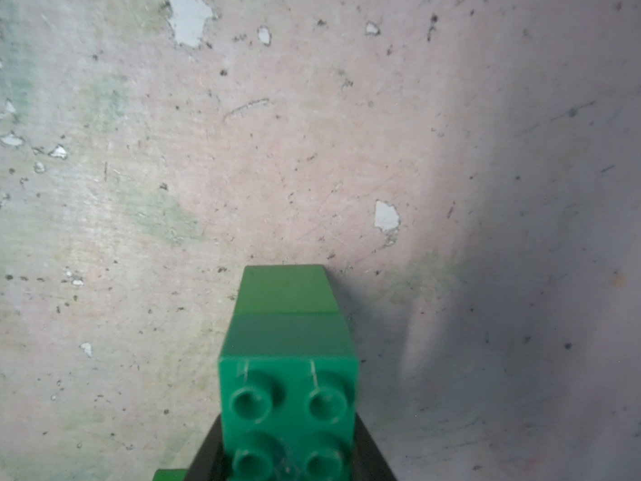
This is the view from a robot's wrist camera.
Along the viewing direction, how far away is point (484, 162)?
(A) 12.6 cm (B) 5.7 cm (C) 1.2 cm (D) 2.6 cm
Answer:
(A) 12.6 cm
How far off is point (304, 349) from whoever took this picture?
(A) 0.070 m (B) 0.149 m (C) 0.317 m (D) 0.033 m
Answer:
(A) 0.070 m
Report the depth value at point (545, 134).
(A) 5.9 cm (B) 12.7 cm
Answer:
(B) 12.7 cm
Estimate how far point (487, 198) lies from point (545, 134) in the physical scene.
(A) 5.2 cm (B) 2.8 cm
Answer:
(B) 2.8 cm
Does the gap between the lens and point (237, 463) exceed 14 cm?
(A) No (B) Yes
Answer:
(A) No
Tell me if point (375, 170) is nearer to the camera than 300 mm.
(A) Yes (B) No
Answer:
(A) Yes
